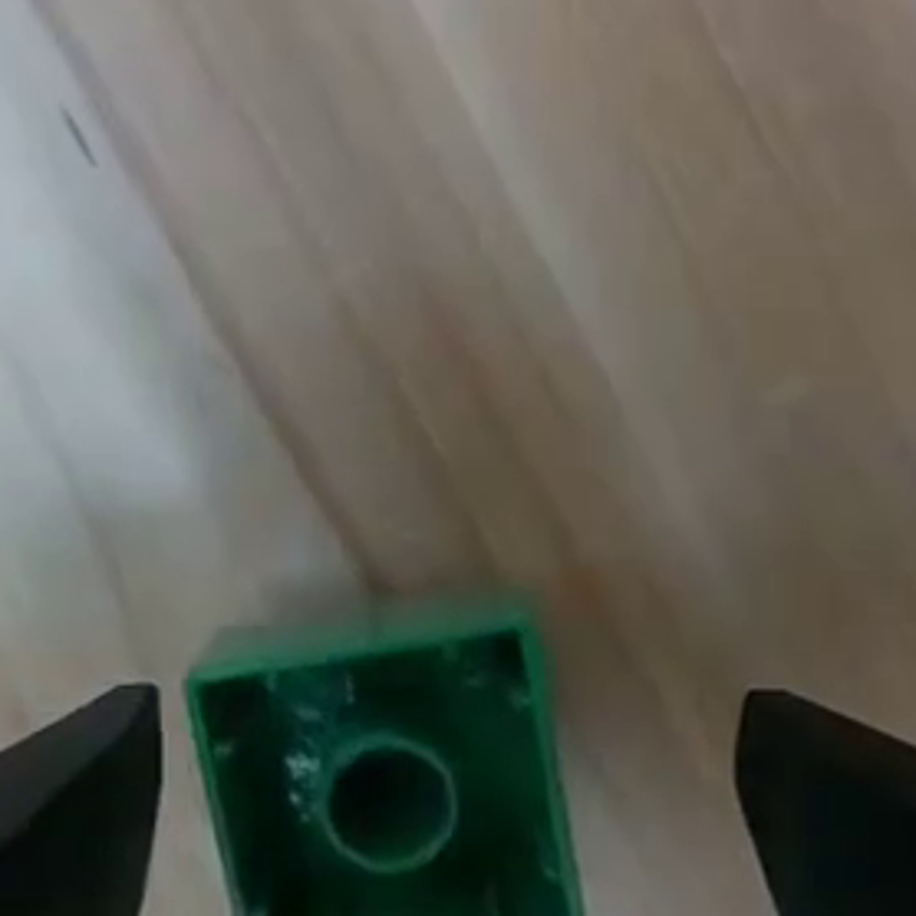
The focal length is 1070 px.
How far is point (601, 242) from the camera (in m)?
0.111
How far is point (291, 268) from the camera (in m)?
0.112
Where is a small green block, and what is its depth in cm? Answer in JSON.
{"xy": [370, 716], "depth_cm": 10.0}
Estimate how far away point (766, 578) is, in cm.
11.5
